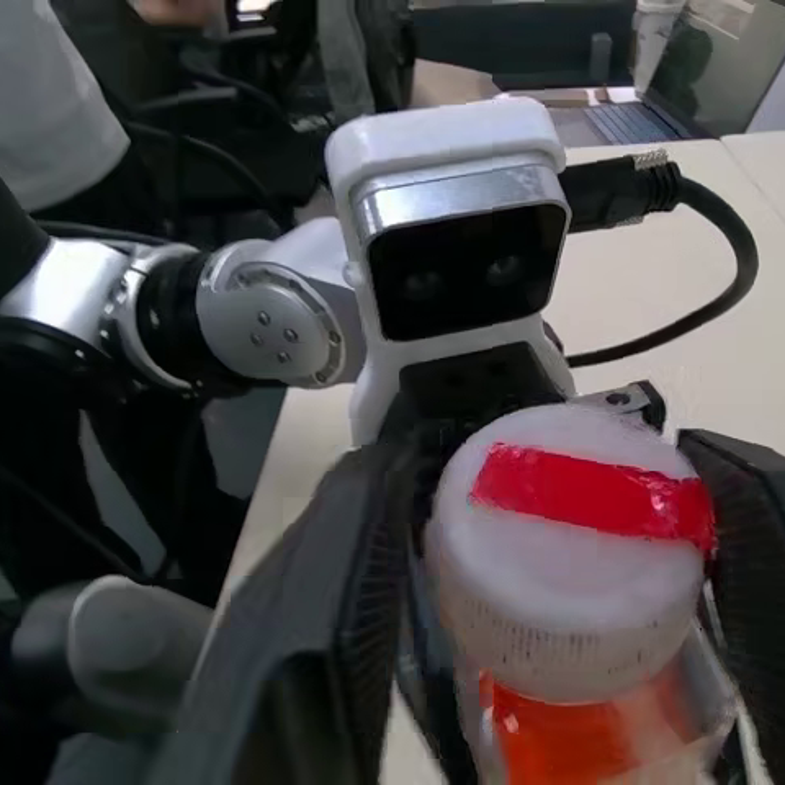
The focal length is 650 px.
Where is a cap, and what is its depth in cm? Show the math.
Position in the image: (565, 522)
Opposite edges: (527, 694), (603, 413)
Span in pixels = √((603 - 527)² + (694 - 413)²) = 291 px
True span ≈ 4.0 cm
Distance from the camera = focal length · true span / span in pixels = 650 · 4.0 / 291 = 8.9 cm
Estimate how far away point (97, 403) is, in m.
0.288
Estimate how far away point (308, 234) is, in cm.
25.3
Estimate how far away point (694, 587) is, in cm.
8.2
